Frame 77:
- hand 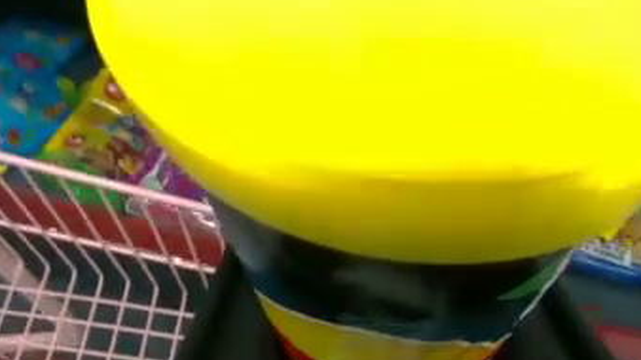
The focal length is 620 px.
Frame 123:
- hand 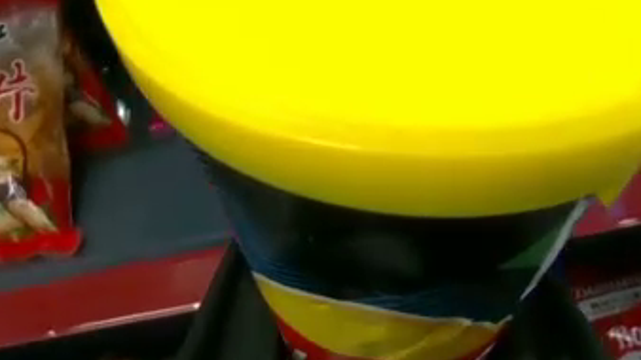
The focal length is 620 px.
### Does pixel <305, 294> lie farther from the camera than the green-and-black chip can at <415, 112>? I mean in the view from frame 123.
yes

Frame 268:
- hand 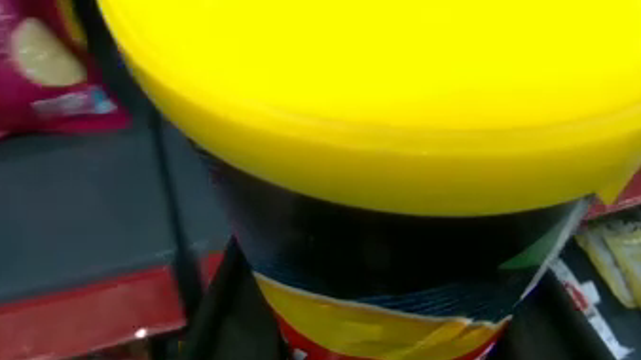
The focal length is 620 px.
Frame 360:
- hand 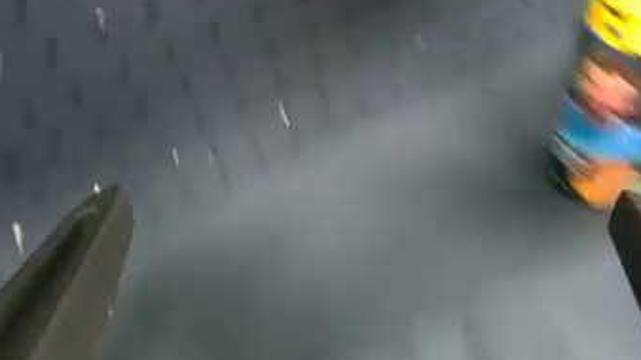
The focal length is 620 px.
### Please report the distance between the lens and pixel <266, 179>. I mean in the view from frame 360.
roughly 40.8 cm

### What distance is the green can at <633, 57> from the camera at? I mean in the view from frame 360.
roughly 26.6 cm

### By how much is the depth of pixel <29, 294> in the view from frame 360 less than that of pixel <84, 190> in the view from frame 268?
32.1 cm

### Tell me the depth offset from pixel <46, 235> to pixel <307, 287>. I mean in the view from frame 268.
roughly -31.4 cm

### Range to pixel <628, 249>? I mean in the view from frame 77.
roughly 65.5 cm

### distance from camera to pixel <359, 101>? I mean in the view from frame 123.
roughly 5.0 cm

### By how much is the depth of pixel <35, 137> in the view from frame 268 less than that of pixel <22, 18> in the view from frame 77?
32.9 cm

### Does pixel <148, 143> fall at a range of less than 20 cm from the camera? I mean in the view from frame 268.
no

